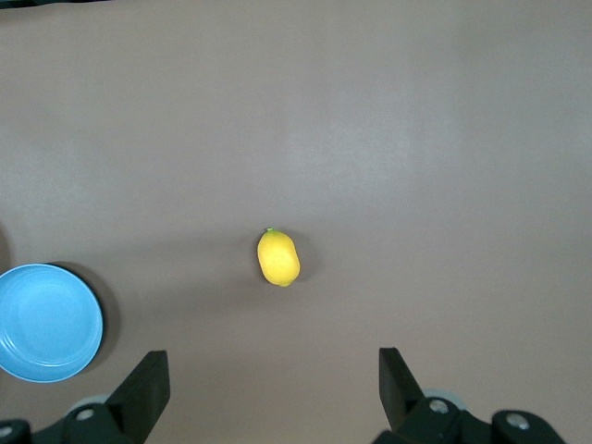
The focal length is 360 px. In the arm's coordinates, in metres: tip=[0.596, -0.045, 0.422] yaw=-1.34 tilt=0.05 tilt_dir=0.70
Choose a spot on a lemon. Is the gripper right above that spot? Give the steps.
Lemon: pixel (276, 250)
Spot straight below the gripper: (294, 242)
Offset right in the picture ≈ -0.026 m
Offset up in the picture ≈ -0.007 m
Picture right, in the arm's axes = (cos(yaw), sin(yaw)) = (cos(-1.34), sin(-1.34)) = (0.229, -0.973)
Picture up, in the arm's axes = (-sin(yaw), cos(yaw)) = (0.973, 0.229)
Move = offset right · picture right + offset up · picture up = -0.026 · (0.229, -0.973) + (-0.007) · (0.973, 0.229) = (-0.013, 0.024) m
Target = tip + move = (0.596, -0.045) + (-0.013, 0.024) = (0.583, -0.021) m
Distance to move = √((-0.013)² + 0.024²) = 0.027 m
Lined up (within 0.02 m)? 0.027 ≥ 0.02, so no
